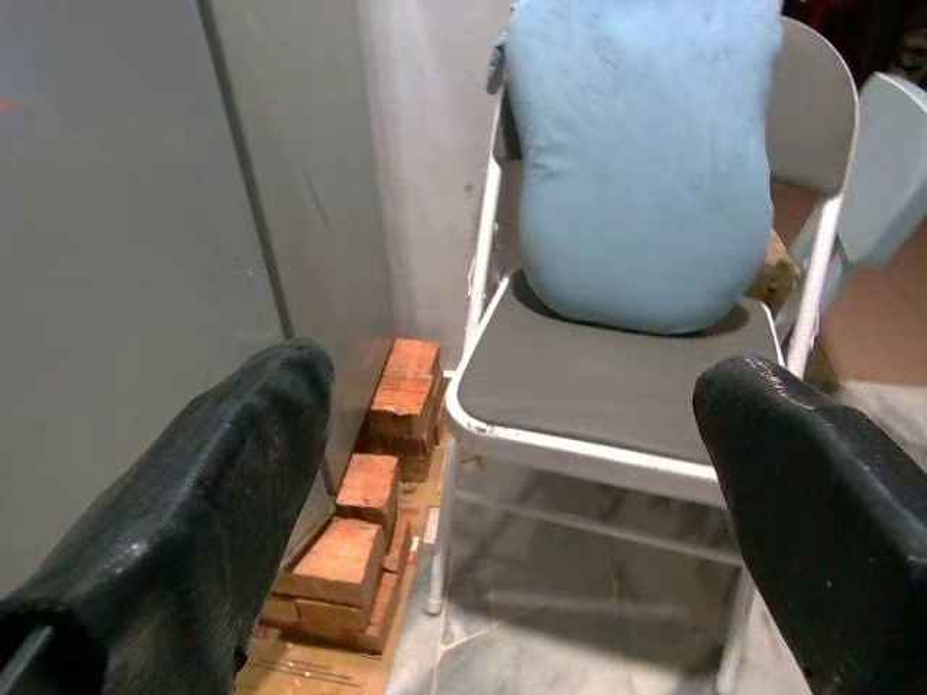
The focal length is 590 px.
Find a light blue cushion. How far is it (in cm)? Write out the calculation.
Pixel: (639, 94)
Edge pixels: (525, 167), (768, 167)
Size in the image = 768 − 525 = 243 px
Physical size ≈ 28.5 cm
Distance from the camera = focal length × physical size / size in the image = 590 × 28.5 / 243 = 69.2 cm
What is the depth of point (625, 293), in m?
0.737
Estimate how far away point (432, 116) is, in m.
0.906
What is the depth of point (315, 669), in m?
0.836
